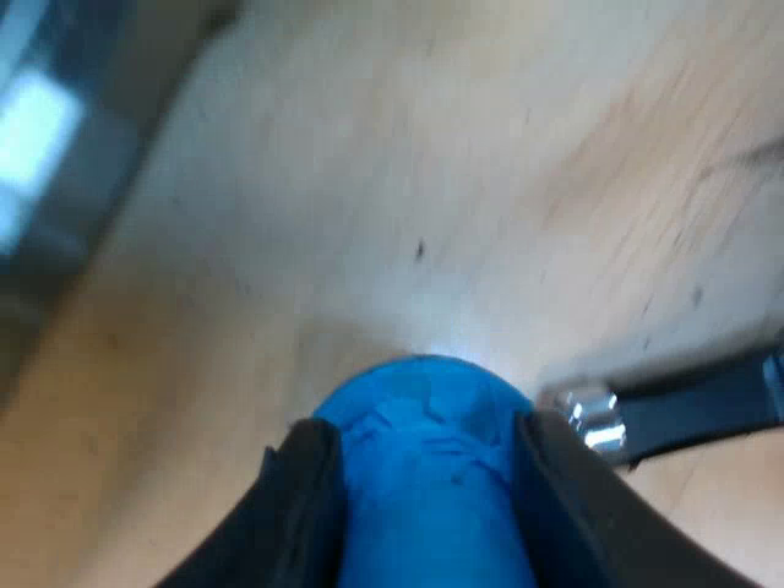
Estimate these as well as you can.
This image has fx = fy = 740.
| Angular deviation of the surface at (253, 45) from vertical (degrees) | 90 deg |
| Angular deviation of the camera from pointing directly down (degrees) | 7 deg |
